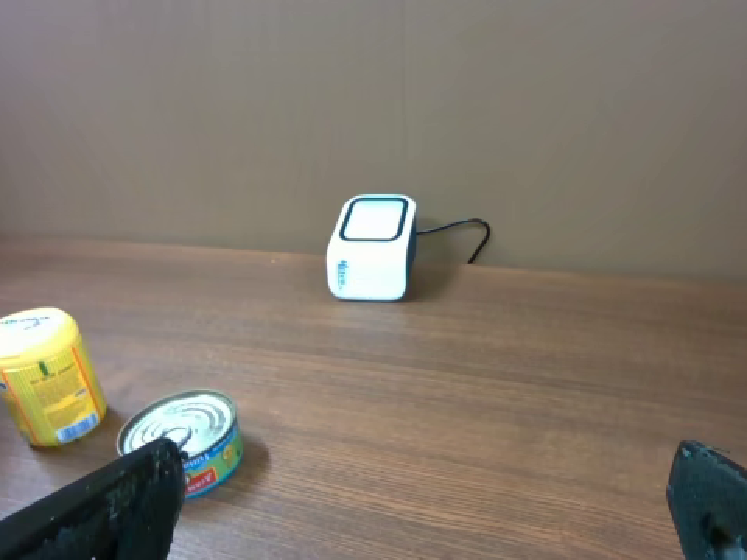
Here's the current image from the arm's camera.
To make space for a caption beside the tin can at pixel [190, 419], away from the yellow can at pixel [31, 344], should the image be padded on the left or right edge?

right

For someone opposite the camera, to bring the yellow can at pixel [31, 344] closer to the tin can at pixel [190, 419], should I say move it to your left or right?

left

